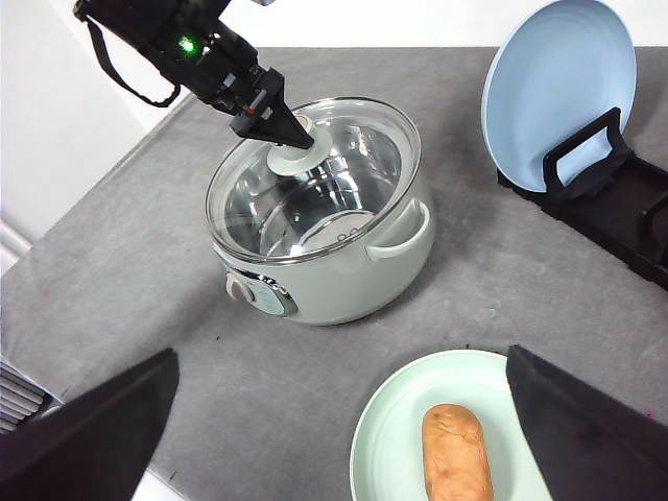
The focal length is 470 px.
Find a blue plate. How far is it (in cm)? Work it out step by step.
Location: (565, 68)
Endpoints: (487, 143), (628, 32)
Size in pixels = √((628 - 487)² + (143 - 32)²) = 179 px
Actual size ≈ 19.4 cm
Depth = focal length × actual size / size in pixels = 470 × 19.4 / 179 = 50.9 cm
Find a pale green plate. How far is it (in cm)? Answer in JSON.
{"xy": [467, 378], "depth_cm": 44.8}
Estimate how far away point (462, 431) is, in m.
0.377
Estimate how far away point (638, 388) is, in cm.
40.9
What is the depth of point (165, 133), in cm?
94.8
